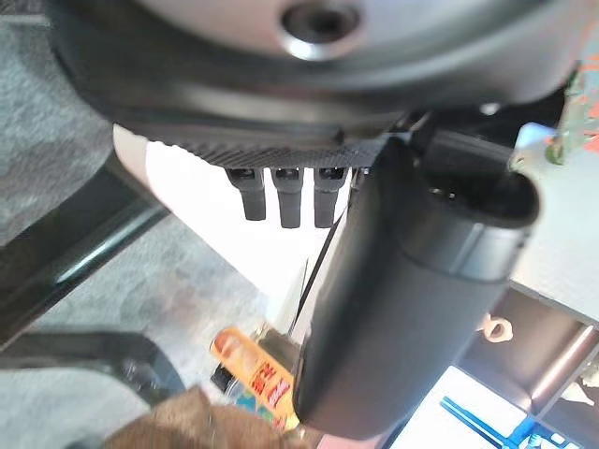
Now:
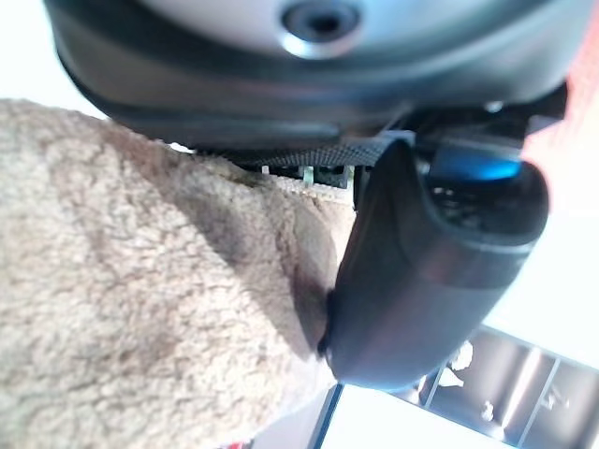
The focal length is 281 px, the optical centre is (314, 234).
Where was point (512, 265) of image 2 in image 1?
on the gripper
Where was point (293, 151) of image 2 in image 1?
on the gripper
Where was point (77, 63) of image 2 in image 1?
on the gripper
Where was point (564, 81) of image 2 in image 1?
on the gripper
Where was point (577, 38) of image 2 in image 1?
on the gripper
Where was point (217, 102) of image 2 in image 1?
on the gripper
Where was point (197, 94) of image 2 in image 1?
on the gripper
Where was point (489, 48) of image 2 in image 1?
on the gripper
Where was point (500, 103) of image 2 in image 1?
on the gripper
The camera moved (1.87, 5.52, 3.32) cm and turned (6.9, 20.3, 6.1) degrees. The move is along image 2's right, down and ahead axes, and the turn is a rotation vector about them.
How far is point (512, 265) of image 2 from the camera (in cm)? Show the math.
In image 1: it moves with the camera, so can't triangulate
Depth ≈ 5.9 cm
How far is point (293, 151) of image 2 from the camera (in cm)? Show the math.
In image 1: it moves with the camera, so can't triangulate
Depth ≈ 7.5 cm
